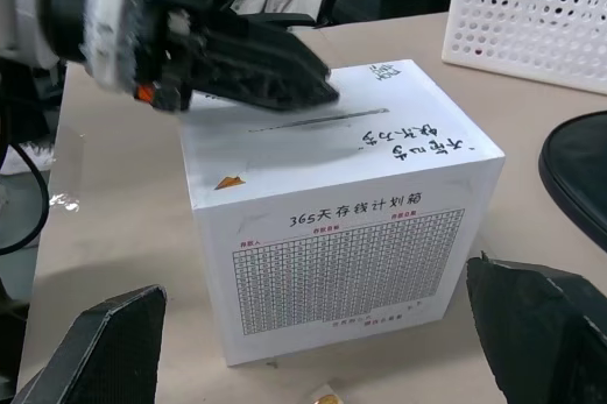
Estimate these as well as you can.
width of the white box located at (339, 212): 0.16 m
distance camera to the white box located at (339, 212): 0.24 m
